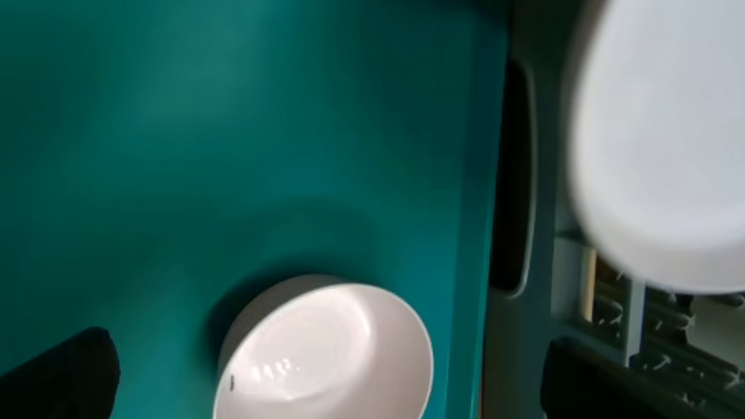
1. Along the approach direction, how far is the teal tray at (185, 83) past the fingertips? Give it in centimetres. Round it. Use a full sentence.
The fingertips would draw level with the teal tray at (185, 83) after a forward move of 17 centimetres.
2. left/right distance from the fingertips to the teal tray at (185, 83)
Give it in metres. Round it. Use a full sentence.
The horizontal offset in the image from the tool tip to the teal tray at (185, 83) is 0.07 metres to the left.
